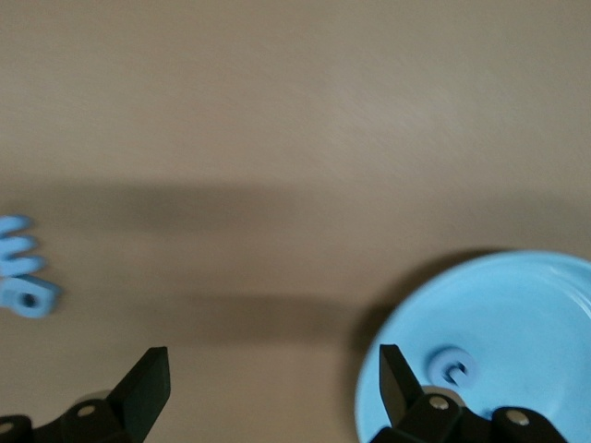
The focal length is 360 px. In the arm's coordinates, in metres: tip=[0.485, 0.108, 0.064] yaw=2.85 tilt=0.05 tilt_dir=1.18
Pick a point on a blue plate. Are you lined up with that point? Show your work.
Blue plate: pixel (495, 331)
Where the gripper would land: (280, 295)
Offset right in the picture ≈ 0.143 m
Offset up in the picture ≈ -0.027 m
Picture right, in the arm's axes = (cos(yaw), sin(yaw)) = (cos(2.85), sin(2.85)) = (-0.958, 0.287)
Picture up, in the arm's axes = (-sin(yaw), cos(yaw)) = (-0.287, -0.958)
Move = offset right · picture right + offset up · picture up = 0.143 · (-0.958, 0.287) + (-0.027) · (-0.287, -0.958) = (-0.129, 0.067) m
Goal = tip + move = (0.485, 0.108) + (-0.129, 0.067) = (0.356, 0.175) m
Distance to move = √((-0.129)² + 0.067²) = 0.145 m
Lined up (within 0.02 m)? 0.145 ≥ 0.02, so no
